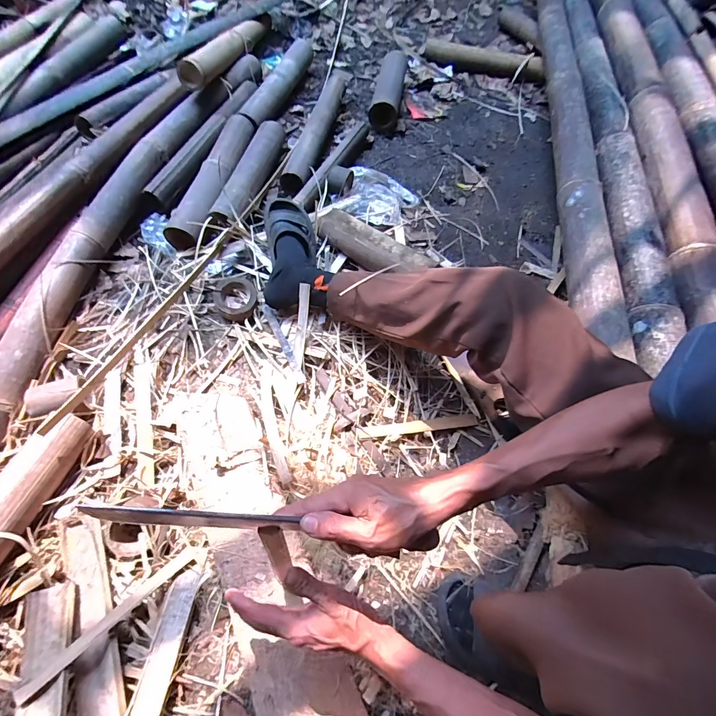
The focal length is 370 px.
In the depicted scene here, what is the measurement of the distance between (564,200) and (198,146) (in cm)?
93.6

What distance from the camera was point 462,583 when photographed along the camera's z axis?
0.551 meters

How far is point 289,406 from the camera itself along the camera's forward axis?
64.3 centimetres

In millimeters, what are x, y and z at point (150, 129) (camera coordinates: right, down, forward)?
(-525, -577, 898)

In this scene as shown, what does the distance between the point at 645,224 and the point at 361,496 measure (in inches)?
32.07

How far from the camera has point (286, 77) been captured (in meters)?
1.139

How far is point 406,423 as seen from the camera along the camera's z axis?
0.675 metres

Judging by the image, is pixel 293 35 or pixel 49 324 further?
pixel 293 35

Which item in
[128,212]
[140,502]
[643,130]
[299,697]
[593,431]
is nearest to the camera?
[593,431]

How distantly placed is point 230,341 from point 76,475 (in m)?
0.340

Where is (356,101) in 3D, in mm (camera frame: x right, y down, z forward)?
(-8, -852, 1207)

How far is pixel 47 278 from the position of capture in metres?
0.689

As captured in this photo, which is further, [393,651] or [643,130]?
[643,130]

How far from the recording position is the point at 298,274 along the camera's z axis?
2.398 ft

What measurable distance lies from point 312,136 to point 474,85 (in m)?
0.752

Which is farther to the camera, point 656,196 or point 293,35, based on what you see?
point 293,35

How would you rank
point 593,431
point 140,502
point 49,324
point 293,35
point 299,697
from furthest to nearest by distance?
point 293,35
point 49,324
point 140,502
point 299,697
point 593,431

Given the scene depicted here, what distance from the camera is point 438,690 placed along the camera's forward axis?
0.339 m

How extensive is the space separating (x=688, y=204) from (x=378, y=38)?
1.345 m

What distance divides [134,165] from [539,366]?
0.996 m

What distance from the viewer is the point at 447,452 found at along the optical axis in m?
0.679

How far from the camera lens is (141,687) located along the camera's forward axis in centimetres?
45.5

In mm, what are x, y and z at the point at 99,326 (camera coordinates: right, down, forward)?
(-536, -65, 734)
